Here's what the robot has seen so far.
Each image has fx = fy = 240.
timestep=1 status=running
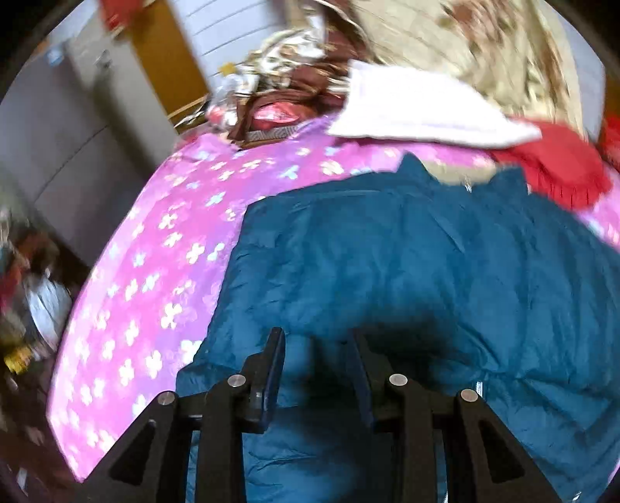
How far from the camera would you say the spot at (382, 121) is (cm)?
The depth of the spot at (382, 121) is 36.4 cm.
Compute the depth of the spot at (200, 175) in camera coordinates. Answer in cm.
The camera is separated from the spot at (200, 175) by 51.2 cm.
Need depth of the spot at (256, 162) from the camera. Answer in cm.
The depth at the spot at (256, 162) is 46.6 cm.
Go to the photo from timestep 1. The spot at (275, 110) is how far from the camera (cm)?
Measured from the camera, the spot at (275, 110) is 52.9 cm away.
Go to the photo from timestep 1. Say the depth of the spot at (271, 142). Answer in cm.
The spot at (271, 142) lies at roughly 59.1 cm from the camera.
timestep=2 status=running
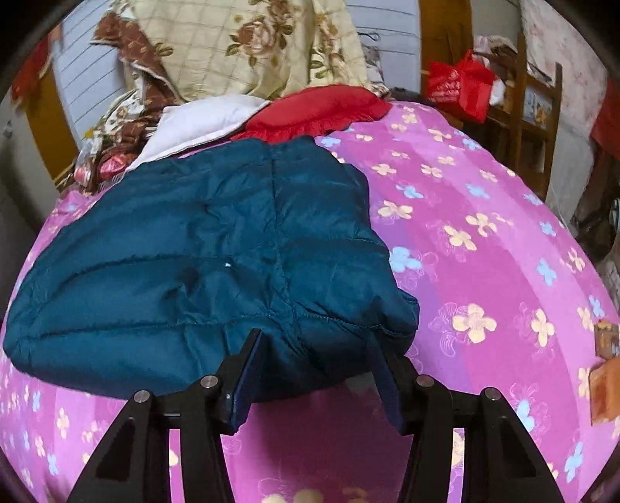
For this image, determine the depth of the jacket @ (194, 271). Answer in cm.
From the lens, the jacket @ (194, 271) is about 15.2 cm away.
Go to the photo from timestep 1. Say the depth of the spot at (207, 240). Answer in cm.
The camera sees the spot at (207, 240) at a depth of 35.8 cm.
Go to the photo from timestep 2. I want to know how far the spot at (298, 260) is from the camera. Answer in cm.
By my estimate, the spot at (298, 260) is 14.0 cm from the camera.
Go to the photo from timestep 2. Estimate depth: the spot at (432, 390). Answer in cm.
The camera sees the spot at (432, 390) at a depth of 6.6 cm.
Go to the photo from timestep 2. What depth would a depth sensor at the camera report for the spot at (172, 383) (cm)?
The range from the camera to the spot at (172, 383) is 12.2 cm.
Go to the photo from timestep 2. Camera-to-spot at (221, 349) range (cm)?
The z-distance from the camera to the spot at (221, 349) is 13.0 cm.
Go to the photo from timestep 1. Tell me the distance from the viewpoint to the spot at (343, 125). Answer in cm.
The spot at (343, 125) lies at roughly 39.2 cm from the camera.
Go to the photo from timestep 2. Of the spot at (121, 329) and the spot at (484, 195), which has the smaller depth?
For the spot at (121, 329) versus the spot at (484, 195), closer to the camera is the spot at (121, 329).
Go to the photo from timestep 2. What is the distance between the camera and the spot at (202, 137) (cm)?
The distance from the camera to the spot at (202, 137) comes out to 48.1 cm.
